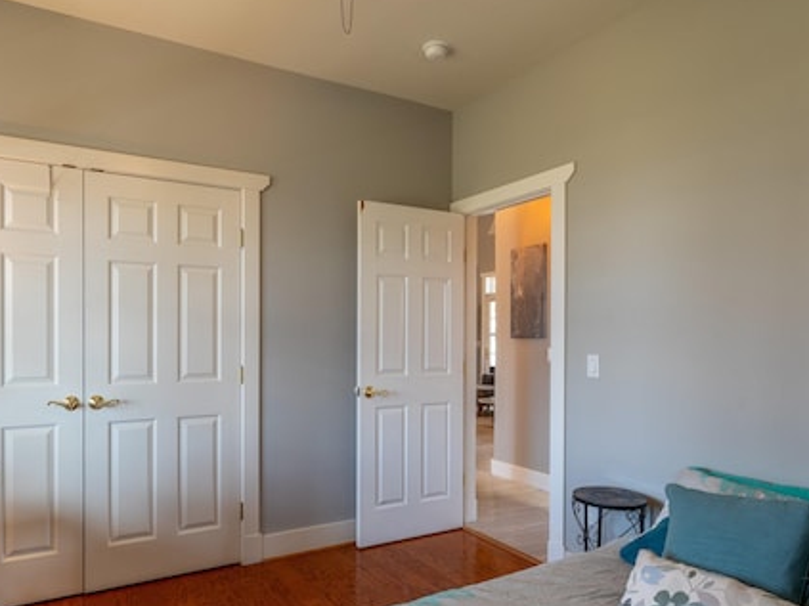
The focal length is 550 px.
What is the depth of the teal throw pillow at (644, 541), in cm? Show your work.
Endpoints: (619, 554), (669, 519)
True span ≈ 20.5 cm
Apparent span = √((669 - 619)² + (554 - 519)²) = 61 px
Depth = focal length · true span / apparent span = 550 · 20.5 / 61 = 184.8 cm
